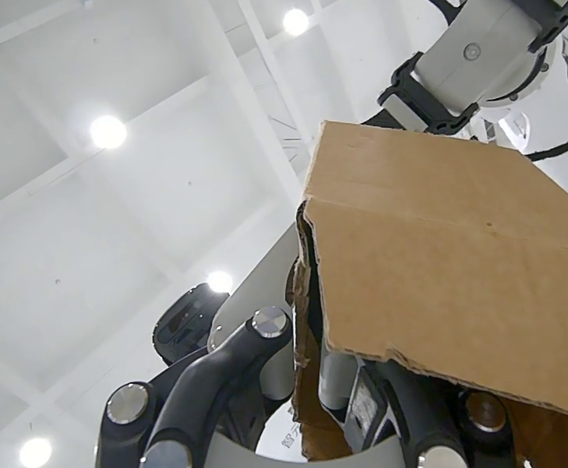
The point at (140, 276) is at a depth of 3.9 m.
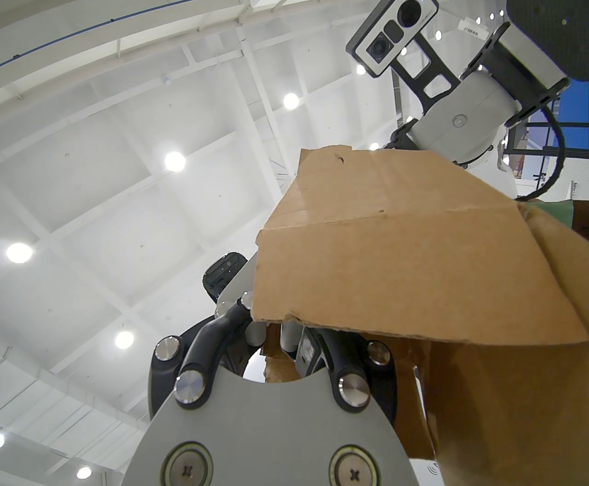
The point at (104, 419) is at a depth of 4.1 m.
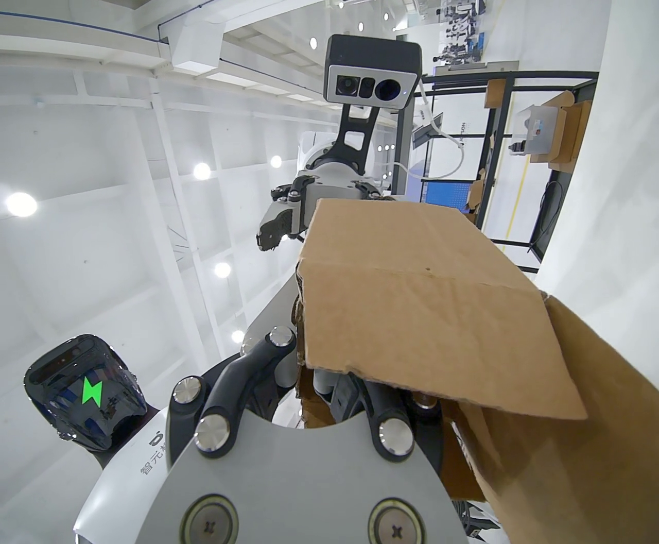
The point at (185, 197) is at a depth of 3.3 m.
